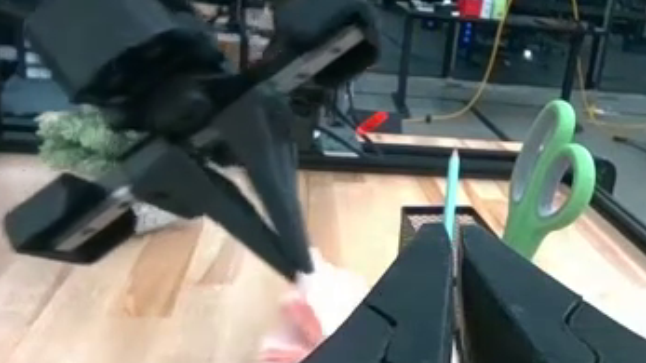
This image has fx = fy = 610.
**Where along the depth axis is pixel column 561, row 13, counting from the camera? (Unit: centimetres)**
Maybe 415.6 cm.

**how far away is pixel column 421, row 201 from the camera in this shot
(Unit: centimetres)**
It's 68.6 cm away.

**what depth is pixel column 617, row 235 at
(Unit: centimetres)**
Pixel column 617, row 235 sits about 62.6 cm away.

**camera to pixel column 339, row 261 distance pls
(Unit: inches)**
21.5 in.

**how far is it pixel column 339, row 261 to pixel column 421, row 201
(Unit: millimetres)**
178 mm

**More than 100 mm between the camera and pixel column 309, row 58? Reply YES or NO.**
YES.

